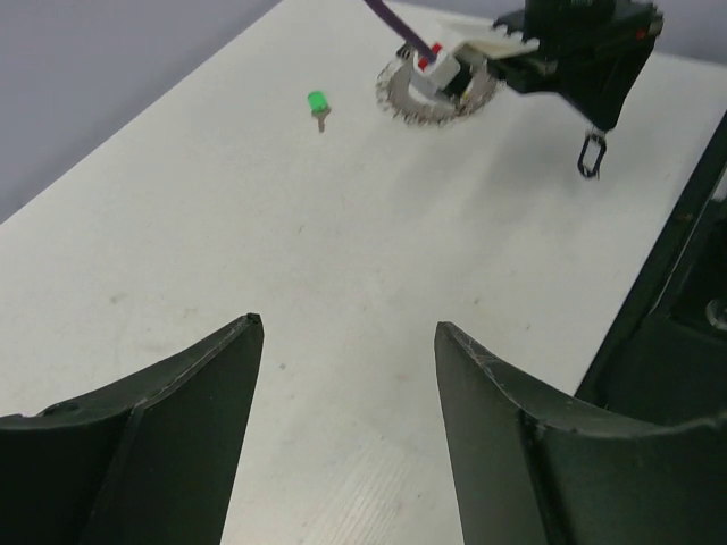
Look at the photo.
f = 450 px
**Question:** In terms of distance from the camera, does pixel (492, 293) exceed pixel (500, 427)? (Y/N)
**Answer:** Y

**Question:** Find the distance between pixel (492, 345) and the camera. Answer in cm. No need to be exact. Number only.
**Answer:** 39

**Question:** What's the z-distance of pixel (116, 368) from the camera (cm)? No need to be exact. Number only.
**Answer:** 44

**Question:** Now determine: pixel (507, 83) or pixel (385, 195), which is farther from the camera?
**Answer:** pixel (385, 195)

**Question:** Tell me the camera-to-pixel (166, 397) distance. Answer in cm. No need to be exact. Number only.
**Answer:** 8

